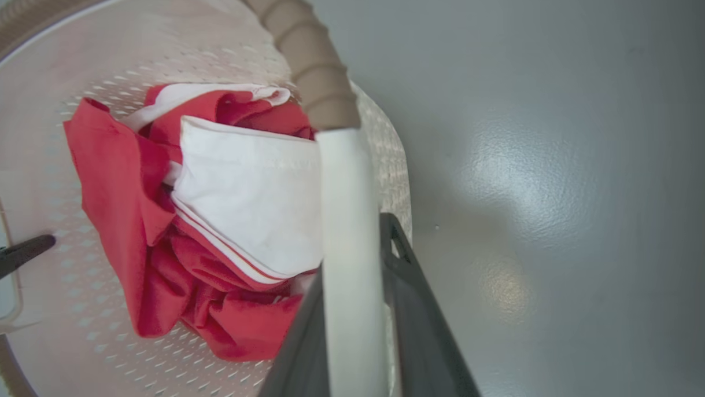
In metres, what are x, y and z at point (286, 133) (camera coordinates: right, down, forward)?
(-0.038, -0.038, 0.166)

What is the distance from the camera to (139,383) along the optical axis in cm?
19.3

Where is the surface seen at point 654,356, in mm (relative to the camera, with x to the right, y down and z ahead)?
(188, 98, 161)

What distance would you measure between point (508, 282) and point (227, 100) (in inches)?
8.31

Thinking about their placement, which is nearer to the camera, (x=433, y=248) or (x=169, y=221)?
(x=169, y=221)

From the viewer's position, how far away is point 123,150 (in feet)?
0.48

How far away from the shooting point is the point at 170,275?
0.17 meters

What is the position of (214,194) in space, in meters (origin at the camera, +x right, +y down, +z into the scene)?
(-0.072, -0.002, 0.148)

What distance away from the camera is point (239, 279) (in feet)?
0.56

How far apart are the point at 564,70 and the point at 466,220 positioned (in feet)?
0.37

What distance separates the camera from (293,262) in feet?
0.53

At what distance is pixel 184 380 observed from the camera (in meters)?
0.20

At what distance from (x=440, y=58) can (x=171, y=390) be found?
0.969 ft

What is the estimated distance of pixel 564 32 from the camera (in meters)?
0.17

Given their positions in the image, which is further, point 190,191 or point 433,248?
point 433,248

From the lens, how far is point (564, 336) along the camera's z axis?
7.11 inches

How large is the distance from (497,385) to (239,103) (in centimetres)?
25.5

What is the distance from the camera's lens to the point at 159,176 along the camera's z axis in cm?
15.0

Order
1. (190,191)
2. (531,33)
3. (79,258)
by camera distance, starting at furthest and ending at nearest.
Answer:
(79,258)
(531,33)
(190,191)

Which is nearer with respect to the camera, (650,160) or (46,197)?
(650,160)

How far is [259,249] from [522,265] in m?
0.17

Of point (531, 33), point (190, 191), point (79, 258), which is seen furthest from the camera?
point (79, 258)
